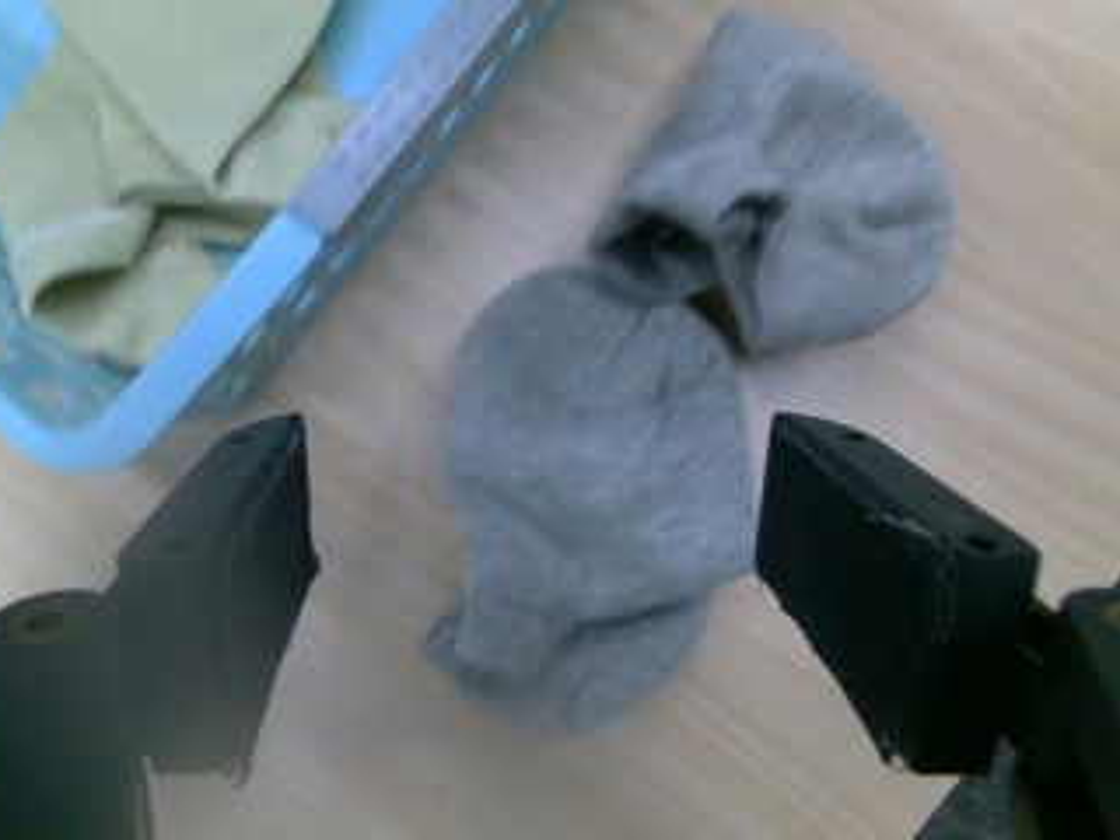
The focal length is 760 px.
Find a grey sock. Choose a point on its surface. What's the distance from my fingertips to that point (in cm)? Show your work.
Where the fingertips would meet: pixel (527, 463), depth ≈ 11.2 cm
Grey sock: pixel (782, 211), depth ≈ 19.8 cm
Forward = object depth − fingertip depth = 19.8 − 11.2 = 8.6 cm
Right of the fingertips ≈ 7.3 cm
Down from the fingertips ≈ -6.1 cm
Straight-line distance = √(forward² + right² + down²) = √(8.6² + 7.3² + (-6.1)²) = 12.8 cm
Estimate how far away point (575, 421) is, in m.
0.197
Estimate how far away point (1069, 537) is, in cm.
21.2
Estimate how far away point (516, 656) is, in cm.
18.9
